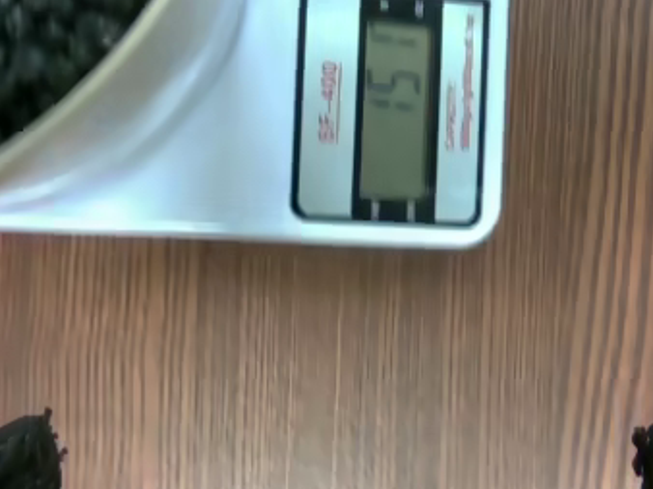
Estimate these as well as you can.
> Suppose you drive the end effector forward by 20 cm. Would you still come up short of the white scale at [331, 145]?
nope
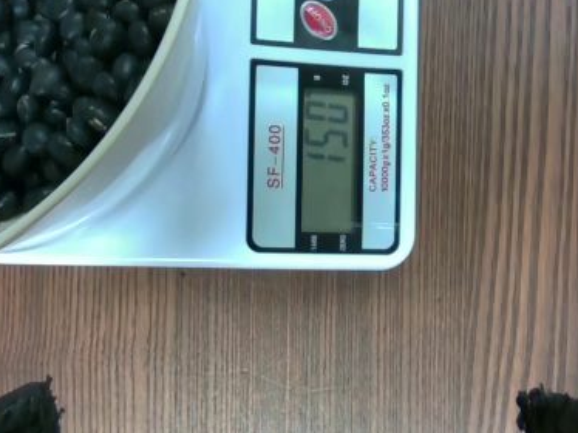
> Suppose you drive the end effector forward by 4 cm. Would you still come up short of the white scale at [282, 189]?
yep
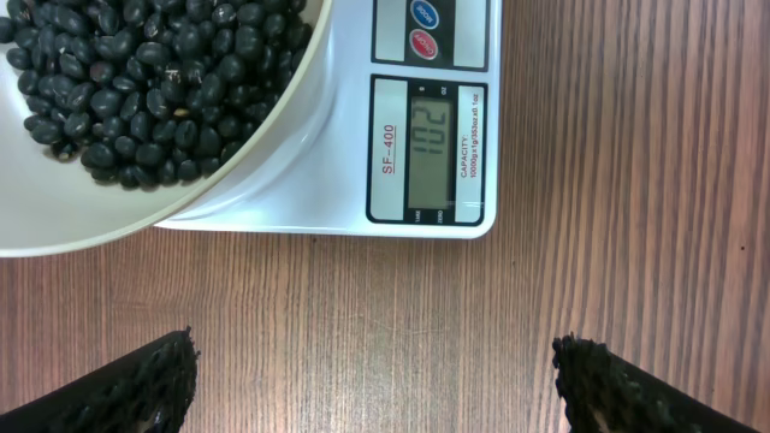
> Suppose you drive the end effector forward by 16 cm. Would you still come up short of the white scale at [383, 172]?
nope
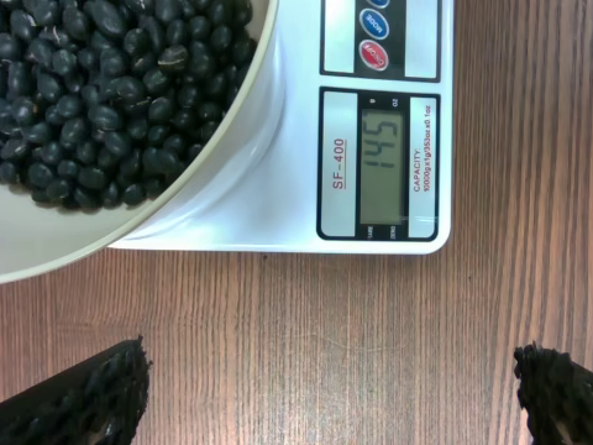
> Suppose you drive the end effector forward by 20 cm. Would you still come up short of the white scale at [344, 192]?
nope
